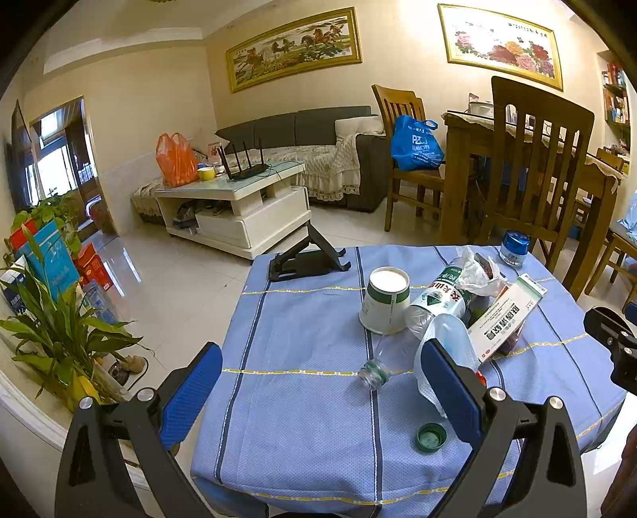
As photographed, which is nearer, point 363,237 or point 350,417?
point 350,417

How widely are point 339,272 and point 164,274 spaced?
1.44 metres

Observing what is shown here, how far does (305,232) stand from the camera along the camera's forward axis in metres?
1.59

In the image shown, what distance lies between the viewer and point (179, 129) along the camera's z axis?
248.7cm

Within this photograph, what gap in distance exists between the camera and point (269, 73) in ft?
7.06

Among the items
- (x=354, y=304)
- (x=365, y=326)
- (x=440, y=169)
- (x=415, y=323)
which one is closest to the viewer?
(x=415, y=323)

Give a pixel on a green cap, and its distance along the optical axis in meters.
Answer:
(431, 436), 0.192 meters

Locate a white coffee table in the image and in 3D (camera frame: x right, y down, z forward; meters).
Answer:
(239, 207), at (-0.430, -0.357, 1.209)

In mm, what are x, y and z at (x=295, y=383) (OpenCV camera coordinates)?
(-30, 128, 269)

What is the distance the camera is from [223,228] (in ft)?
4.37

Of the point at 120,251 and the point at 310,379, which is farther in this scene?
the point at 120,251

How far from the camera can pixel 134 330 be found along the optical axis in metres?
0.99

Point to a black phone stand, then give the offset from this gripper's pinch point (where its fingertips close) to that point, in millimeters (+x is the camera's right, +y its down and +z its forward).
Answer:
(307, 259), offset (-26, -65, 341)

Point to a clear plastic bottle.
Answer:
[428,315]

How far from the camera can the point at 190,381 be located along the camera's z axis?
77 millimetres

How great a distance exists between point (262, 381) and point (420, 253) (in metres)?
0.37

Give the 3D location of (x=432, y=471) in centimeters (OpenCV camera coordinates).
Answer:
(10.8, 18.9, 16.1)

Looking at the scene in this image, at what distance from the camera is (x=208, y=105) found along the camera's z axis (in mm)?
2704

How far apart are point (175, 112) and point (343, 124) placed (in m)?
2.35

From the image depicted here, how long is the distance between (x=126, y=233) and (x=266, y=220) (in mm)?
2272

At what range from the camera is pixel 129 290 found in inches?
51.08

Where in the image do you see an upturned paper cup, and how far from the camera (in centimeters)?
(385, 300), 29.0 centimeters
